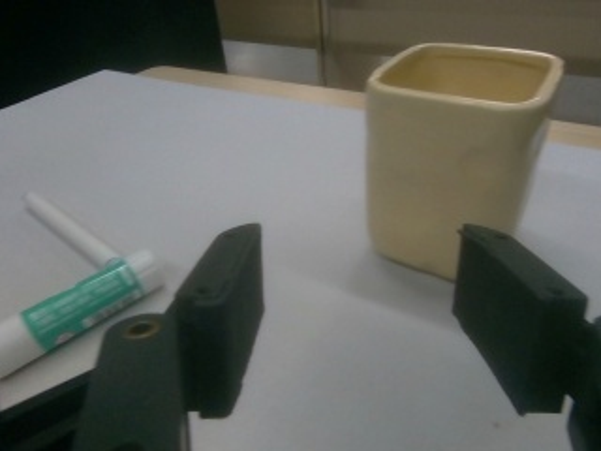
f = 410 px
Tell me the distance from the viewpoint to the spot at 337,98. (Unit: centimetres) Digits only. 52.4
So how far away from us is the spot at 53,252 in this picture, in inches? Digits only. 11.8
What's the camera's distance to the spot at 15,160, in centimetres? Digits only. 42.4
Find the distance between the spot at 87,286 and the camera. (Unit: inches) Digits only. 9.1
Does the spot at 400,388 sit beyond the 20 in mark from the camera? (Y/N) N
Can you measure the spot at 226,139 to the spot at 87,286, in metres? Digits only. 0.224
